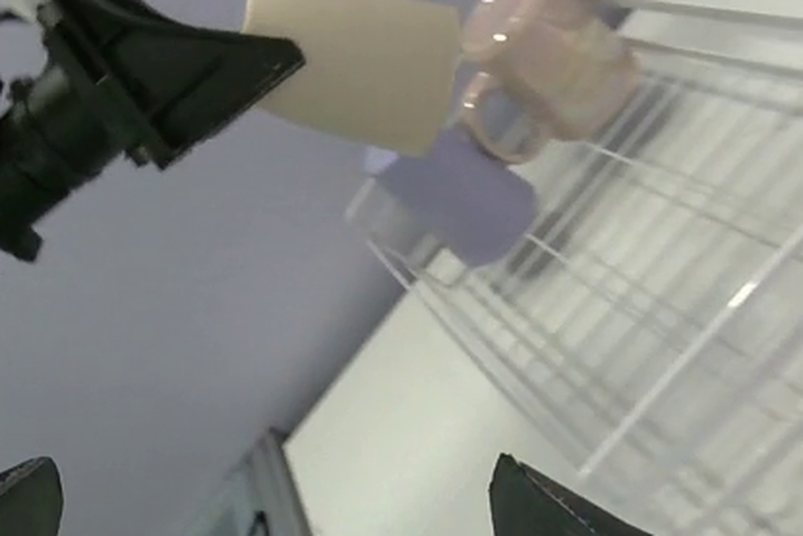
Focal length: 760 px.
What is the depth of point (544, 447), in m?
0.58
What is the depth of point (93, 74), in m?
0.37
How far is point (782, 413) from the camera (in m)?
0.44
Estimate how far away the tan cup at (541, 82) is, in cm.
59.7
